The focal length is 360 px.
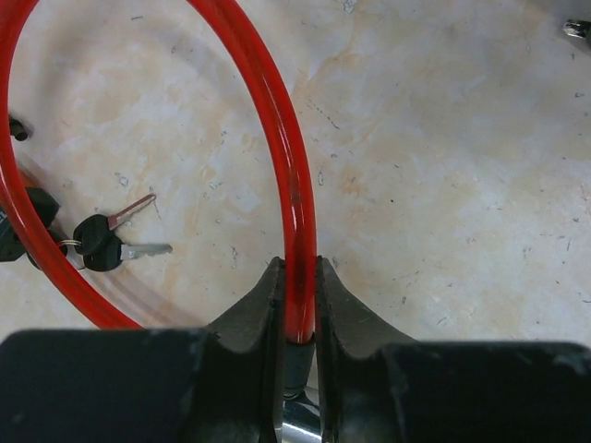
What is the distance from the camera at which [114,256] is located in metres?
0.21

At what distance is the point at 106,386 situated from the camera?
0.03 meters

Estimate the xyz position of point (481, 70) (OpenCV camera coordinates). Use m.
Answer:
(0.082, -0.069, 0.163)

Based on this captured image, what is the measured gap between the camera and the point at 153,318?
0.21 meters

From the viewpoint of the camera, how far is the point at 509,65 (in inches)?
6.29

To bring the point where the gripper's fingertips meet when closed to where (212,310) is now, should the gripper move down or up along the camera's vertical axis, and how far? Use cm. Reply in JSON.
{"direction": "down", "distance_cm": 3.0}

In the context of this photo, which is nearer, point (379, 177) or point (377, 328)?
point (377, 328)

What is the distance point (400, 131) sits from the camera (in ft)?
0.56

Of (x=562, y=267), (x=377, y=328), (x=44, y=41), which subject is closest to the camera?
(x=377, y=328)

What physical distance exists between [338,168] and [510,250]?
88 millimetres

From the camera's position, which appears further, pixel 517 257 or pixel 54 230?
pixel 54 230

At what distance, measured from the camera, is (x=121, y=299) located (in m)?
0.21

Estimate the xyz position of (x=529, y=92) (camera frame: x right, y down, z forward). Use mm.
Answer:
(102, -57, 158)

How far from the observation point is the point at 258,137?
0.19 meters

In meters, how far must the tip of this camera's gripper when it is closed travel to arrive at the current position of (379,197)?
0.06

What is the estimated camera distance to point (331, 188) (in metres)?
0.18

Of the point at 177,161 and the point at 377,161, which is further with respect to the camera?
the point at 177,161

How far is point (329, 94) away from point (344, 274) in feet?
0.29

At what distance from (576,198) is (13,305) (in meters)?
0.32

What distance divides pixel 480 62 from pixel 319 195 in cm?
9.6

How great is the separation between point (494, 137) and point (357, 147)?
62 mm

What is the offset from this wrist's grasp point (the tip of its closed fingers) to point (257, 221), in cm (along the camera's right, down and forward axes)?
(-2.4, -1.9, 4.1)

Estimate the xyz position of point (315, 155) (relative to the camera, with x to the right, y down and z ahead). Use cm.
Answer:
(0.8, -3.4, 18.2)

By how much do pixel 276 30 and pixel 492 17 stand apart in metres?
0.10

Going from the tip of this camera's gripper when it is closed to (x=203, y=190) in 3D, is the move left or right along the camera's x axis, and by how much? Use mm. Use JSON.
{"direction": "left", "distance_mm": 54}

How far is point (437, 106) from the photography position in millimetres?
168

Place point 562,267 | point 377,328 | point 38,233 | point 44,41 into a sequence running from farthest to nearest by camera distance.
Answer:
point 44,41 > point 38,233 > point 562,267 > point 377,328
